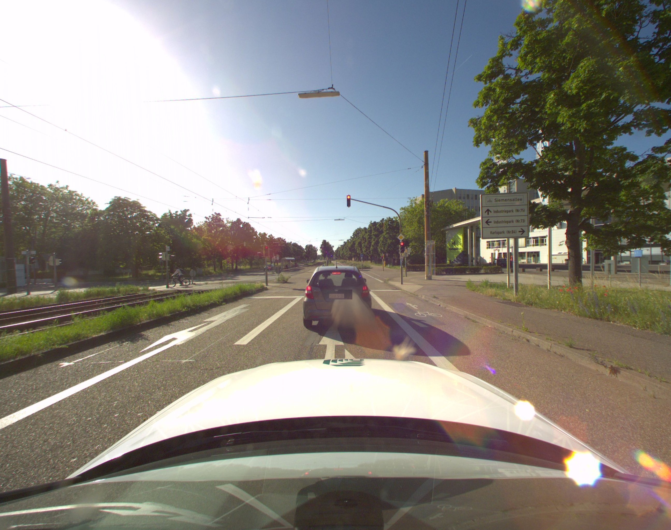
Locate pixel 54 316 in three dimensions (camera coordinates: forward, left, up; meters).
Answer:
(8.77, 10.00, -1.81)

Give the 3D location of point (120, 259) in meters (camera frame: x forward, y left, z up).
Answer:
(36.50, 31.95, 0.57)

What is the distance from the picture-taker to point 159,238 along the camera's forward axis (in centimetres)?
4065

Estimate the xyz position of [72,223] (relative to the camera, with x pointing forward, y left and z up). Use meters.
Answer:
(44.40, 47.41, 6.88)

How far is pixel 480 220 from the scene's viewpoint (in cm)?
1012

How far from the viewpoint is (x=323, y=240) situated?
56483 millimetres

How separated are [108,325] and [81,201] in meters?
59.8

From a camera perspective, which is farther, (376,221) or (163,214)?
(376,221)

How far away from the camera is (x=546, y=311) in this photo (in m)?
7.27

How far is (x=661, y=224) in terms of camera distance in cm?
953

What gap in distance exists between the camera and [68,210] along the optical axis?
42714 millimetres

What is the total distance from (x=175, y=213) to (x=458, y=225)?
50.1 m

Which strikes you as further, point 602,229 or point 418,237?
point 418,237

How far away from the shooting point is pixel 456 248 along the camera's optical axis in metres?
49.6

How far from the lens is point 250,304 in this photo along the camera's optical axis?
9.96 meters

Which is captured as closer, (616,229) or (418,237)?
(616,229)

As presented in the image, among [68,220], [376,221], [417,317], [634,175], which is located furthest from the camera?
[376,221]

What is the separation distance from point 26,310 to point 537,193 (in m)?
20.7

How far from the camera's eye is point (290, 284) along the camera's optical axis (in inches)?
810

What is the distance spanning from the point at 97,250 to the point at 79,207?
741 inches

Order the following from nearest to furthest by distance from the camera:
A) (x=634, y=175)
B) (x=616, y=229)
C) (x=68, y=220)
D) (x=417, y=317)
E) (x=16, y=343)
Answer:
(x=16, y=343), (x=417, y=317), (x=634, y=175), (x=616, y=229), (x=68, y=220)

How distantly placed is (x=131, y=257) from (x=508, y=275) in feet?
163

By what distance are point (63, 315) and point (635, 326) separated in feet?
53.6
